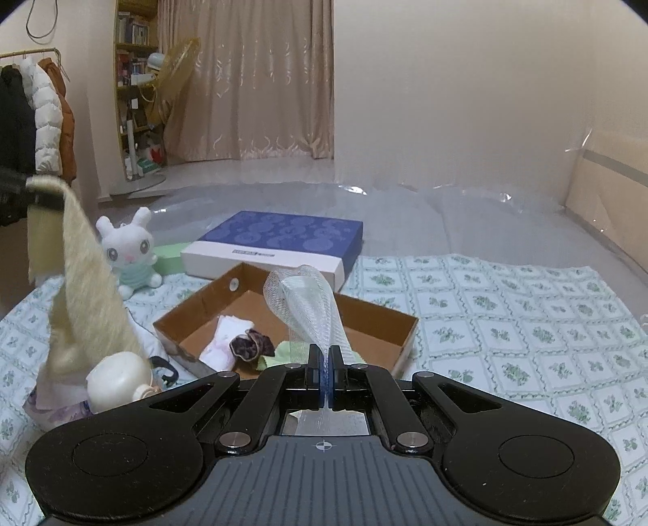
distance between pixel (124, 370) and pixel (429, 318) (inches) = 17.9
depth reading for pixel (388, 66) (inches) = 39.9
straight-line distance pixel (366, 131) to pixel (388, 66) (inches) = 12.5
pixel (124, 370) depth estimate (inches) = 7.2
